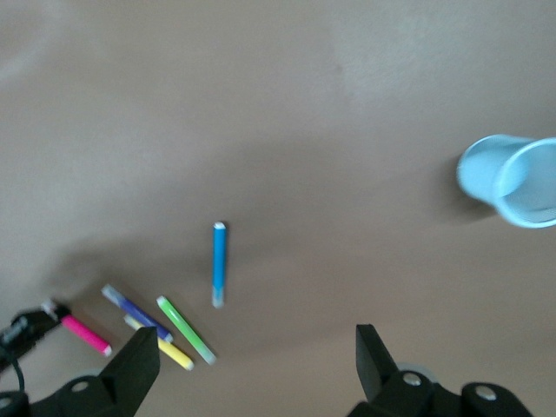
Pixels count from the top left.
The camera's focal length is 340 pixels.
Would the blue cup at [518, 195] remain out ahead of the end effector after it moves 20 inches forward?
nope
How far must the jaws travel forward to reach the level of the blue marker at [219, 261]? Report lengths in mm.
319
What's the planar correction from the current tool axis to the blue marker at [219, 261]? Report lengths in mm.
left: 74, then down: 51
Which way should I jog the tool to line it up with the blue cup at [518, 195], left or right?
right
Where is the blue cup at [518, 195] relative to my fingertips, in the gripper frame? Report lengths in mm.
right: 301, then up: 50, then forward: 244
